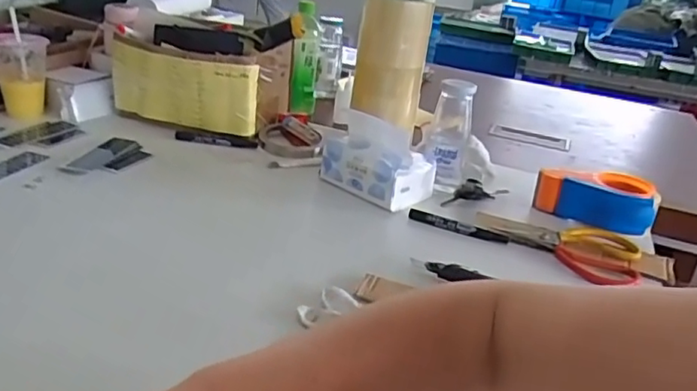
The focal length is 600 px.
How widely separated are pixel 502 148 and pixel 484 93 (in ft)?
1.584

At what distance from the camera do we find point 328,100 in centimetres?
125.1

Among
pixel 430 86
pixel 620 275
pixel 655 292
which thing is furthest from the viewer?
pixel 430 86

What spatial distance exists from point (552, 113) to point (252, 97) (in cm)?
81.1

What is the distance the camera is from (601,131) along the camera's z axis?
4.411 feet

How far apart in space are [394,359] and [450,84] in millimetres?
539

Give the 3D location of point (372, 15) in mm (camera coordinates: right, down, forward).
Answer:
(37, -282, 938)

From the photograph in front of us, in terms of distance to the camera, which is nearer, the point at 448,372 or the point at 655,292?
the point at 655,292

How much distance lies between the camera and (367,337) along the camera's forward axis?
1.161ft

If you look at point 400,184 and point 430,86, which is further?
point 430,86

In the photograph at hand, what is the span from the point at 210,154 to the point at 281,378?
639mm

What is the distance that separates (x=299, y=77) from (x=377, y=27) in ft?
0.690

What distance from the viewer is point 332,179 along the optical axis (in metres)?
0.859

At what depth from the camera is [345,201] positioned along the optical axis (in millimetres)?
830

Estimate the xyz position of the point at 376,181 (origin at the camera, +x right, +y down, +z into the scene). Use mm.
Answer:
(38, -19, 806)

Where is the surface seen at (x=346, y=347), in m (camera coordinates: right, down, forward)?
(-0.001, 0.088, 0.347)

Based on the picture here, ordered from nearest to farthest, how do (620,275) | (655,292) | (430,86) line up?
(655,292) → (620,275) → (430,86)

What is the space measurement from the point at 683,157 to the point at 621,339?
3.475 ft

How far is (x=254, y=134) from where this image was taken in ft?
3.187

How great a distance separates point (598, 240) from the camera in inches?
30.10

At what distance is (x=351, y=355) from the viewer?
13.57 inches

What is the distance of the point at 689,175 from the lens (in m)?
1.112

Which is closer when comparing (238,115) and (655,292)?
(655,292)
